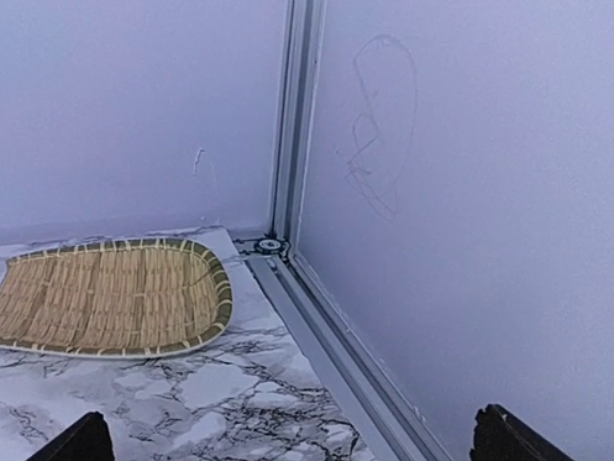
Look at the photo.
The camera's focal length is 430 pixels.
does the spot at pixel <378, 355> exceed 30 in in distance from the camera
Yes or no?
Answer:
No
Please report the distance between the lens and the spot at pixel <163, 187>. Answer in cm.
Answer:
Roughly 46.8 cm
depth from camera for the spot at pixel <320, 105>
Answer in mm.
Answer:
Roughly 425 mm
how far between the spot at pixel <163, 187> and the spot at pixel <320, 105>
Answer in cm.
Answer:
Roughly 19.9 cm
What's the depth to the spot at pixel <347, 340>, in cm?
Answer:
Roughly 37.2 cm
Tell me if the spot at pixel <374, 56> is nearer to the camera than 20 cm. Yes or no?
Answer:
No
